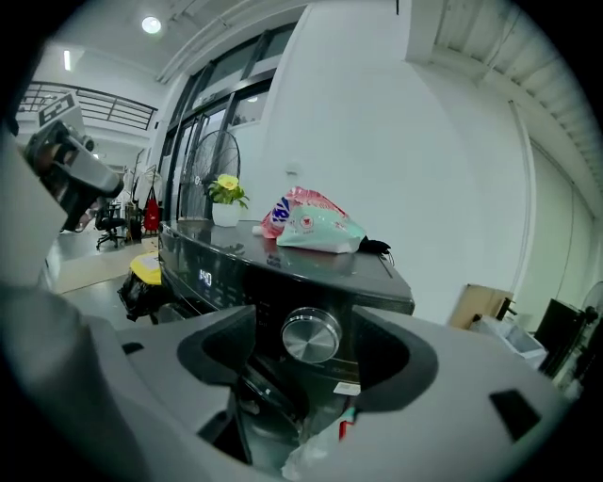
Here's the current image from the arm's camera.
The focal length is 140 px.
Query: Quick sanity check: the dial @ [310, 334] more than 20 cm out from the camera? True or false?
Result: False.
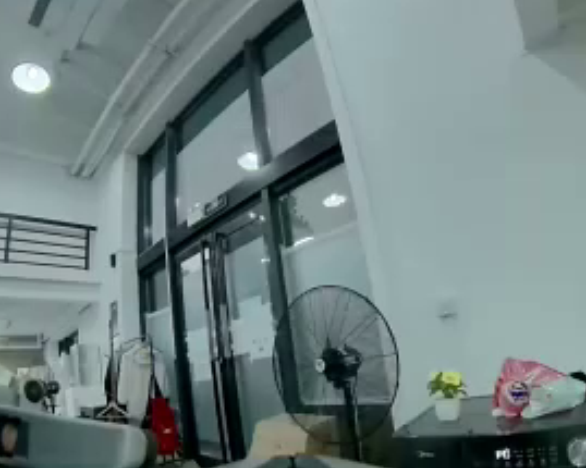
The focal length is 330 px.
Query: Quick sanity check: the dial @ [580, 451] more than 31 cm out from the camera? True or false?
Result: True.
